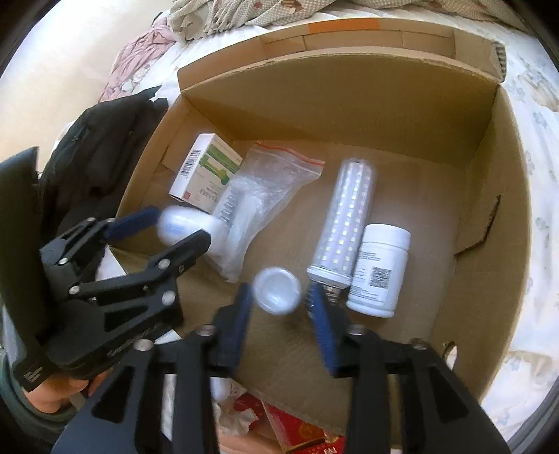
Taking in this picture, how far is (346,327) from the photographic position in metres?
0.079

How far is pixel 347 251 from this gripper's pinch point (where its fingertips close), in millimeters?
50

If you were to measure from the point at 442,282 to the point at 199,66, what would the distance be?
0.292 m

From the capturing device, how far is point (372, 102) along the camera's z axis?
0.380 ft

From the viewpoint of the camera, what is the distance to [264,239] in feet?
0.607

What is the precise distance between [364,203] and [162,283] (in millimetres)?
133

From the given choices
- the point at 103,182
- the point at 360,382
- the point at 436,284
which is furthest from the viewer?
the point at 103,182

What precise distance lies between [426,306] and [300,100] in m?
0.174

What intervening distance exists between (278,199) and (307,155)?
4.9 centimetres

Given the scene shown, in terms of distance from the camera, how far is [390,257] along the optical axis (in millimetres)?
115

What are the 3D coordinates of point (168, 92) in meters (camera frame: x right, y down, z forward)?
(-0.253, -0.324, 0.366)

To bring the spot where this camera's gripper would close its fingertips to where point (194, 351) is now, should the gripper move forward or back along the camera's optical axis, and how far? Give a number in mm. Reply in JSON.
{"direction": "back", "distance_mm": 70}

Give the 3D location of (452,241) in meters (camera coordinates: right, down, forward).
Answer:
(0.120, 0.005, 0.115)

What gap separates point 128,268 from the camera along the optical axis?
0.426 ft

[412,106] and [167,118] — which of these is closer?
[412,106]

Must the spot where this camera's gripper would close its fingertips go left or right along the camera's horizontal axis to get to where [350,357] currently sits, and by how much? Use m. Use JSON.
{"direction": "right", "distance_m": 0.024}

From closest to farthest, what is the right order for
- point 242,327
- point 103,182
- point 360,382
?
1. point 360,382
2. point 242,327
3. point 103,182

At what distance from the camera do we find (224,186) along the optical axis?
21.2 cm

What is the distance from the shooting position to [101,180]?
318mm

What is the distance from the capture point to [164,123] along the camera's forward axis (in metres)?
0.173

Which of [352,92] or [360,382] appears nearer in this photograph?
[360,382]

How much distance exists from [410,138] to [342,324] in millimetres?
141

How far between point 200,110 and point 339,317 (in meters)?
0.230

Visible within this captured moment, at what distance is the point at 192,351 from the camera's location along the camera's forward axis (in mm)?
59

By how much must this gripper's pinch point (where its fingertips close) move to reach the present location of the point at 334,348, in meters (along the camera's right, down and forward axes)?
(0.019, 0.005, -0.061)

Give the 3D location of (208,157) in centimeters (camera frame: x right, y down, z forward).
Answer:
(-7.0, -7.5, 19.6)

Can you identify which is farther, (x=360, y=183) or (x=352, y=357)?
(x=360, y=183)
